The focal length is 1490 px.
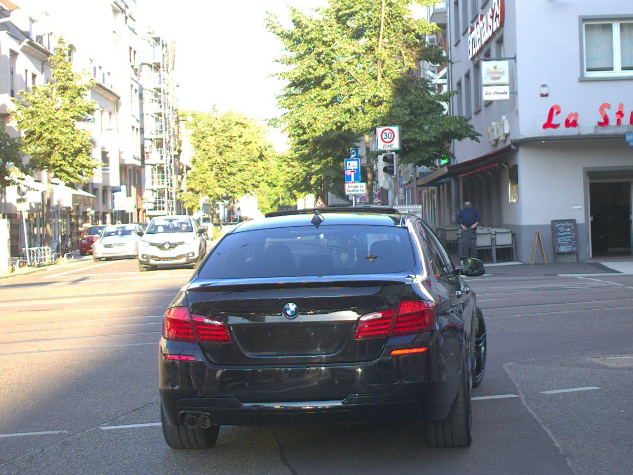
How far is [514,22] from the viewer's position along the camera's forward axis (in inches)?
1624

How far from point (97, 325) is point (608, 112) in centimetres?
2211

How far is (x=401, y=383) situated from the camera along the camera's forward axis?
804 cm

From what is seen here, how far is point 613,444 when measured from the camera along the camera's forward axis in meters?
9.24

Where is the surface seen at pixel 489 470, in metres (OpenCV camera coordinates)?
(0.98, 1.31, 8.44)

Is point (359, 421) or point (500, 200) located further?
point (500, 200)

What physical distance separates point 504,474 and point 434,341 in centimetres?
88

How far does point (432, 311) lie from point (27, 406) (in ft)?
15.2

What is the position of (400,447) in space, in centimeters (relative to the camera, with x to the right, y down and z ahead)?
(45, 112, 801)

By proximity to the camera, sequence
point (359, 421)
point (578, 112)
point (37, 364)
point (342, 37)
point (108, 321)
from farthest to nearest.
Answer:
point (342, 37) → point (578, 112) → point (108, 321) → point (37, 364) → point (359, 421)

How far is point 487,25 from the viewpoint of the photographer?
49636 millimetres

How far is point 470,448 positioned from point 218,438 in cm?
158

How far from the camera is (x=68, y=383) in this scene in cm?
1287

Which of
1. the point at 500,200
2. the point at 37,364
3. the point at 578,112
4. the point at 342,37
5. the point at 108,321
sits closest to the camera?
the point at 37,364

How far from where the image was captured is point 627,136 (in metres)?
37.0

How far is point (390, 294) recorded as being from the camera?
320 inches

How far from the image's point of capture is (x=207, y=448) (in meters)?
8.91

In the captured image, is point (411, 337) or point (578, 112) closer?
point (411, 337)

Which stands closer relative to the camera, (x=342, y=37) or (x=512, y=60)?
(x=512, y=60)

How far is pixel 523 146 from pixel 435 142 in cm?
273

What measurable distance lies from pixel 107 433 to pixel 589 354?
581 cm

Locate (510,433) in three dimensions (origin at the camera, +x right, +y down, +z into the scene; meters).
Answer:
(1.29, 1.29, 9.89)

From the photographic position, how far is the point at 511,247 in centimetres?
4454
